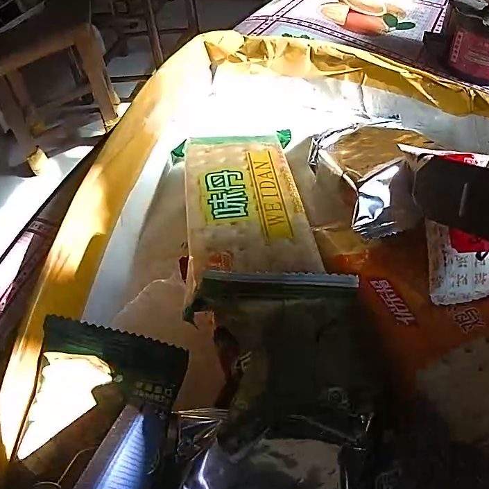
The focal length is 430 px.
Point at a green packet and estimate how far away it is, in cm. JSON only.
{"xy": [300, 364], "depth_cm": 13.4}
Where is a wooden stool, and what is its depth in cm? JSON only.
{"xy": [61, 29], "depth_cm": 98.1}
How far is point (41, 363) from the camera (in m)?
0.129
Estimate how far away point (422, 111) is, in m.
0.225
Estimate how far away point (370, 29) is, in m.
0.302
